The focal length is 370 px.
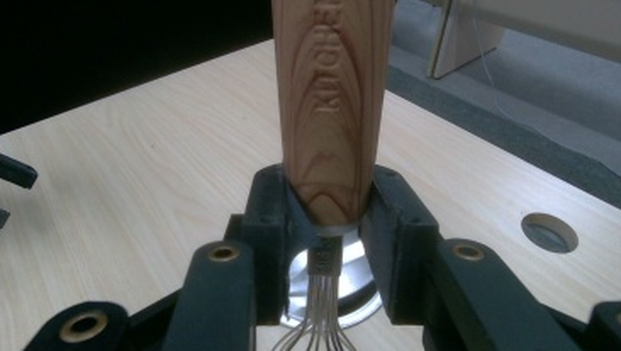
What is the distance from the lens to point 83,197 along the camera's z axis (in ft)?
1.296

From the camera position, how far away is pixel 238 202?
0.393 metres

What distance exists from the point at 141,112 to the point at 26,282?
26.3cm

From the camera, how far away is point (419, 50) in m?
1.949

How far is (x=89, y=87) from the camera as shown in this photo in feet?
2.379

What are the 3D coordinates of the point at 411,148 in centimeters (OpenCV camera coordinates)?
(12.2, -3.3, 45.7)

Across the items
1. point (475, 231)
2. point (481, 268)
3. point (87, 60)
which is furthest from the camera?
point (87, 60)

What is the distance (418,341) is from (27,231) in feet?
1.272

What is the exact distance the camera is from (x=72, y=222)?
0.372 meters

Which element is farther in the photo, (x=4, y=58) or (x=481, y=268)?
(x=4, y=58)

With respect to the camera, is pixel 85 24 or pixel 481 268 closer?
pixel 481 268

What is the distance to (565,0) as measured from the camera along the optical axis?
124.0 cm

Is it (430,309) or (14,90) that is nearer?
(430,309)

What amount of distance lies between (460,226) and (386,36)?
0.335 metres

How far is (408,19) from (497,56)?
1.922 feet

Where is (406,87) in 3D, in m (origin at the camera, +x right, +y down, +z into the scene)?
(0.435, -0.405, 1.705)

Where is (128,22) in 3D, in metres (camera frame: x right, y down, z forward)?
(-0.365, -0.306, 0.711)

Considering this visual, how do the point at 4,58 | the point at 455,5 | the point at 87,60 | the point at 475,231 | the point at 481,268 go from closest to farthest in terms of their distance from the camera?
the point at 481,268 < the point at 475,231 < the point at 4,58 < the point at 87,60 < the point at 455,5

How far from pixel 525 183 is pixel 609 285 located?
0.402ft

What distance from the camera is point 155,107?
0.515 meters

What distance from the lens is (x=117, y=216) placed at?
0.378 m

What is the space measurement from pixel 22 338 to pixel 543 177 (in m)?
0.529

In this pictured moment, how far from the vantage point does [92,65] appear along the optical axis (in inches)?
27.91
